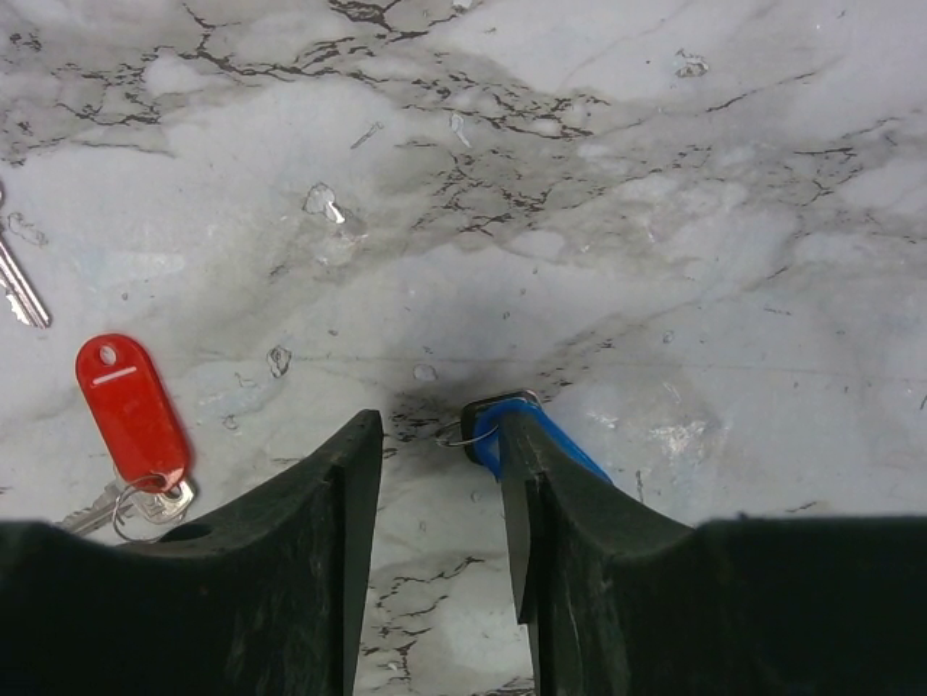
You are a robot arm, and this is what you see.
Q1. Lateral alignment with the blue clip: which direction should the gripper move?
A1. right

Q2. If we moved the red-tagged key instead of the camera, which way sideways would it need to go to be horizontally centred in the photo?
A2. right

Q3. Is 3 cm of forward travel too little to carry the fingertips to the point where they line up with the red-tagged key?
A3. No

